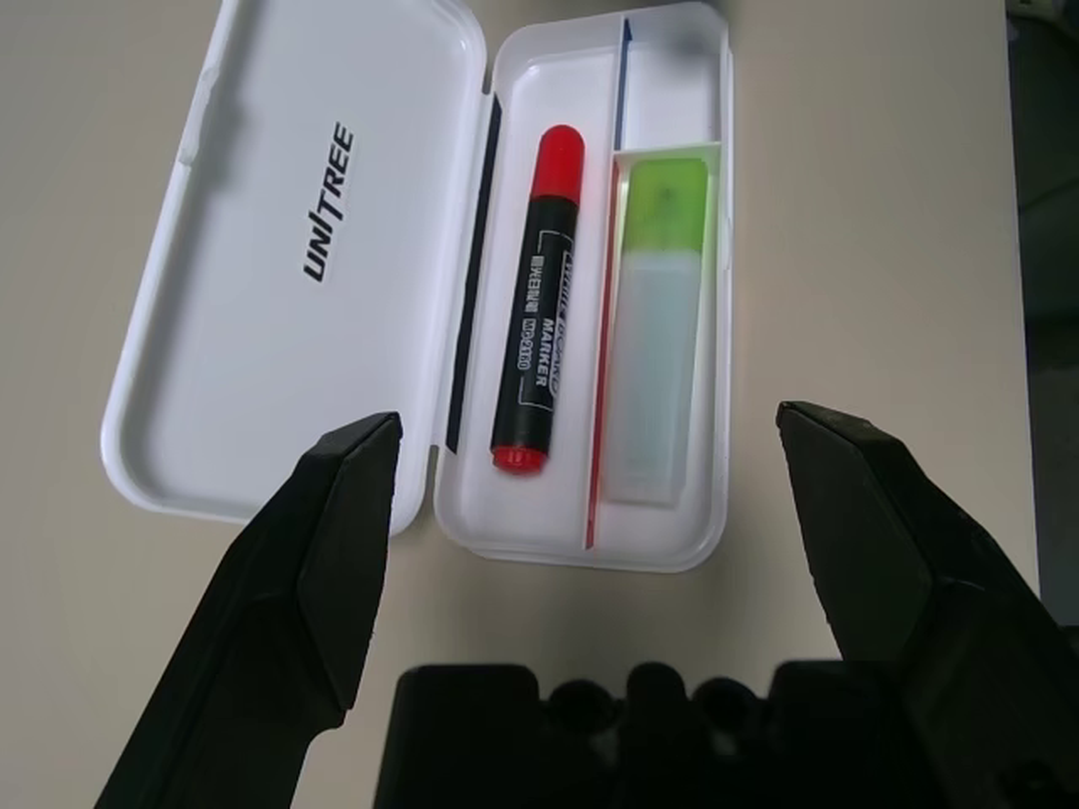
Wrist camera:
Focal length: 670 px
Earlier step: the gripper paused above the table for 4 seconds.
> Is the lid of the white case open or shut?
Open
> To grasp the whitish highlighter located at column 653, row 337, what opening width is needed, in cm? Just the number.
2.5
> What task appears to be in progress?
Packing or unpacking a pencil case
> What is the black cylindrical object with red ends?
It is a whiteboard marker.
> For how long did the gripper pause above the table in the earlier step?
4 seconds
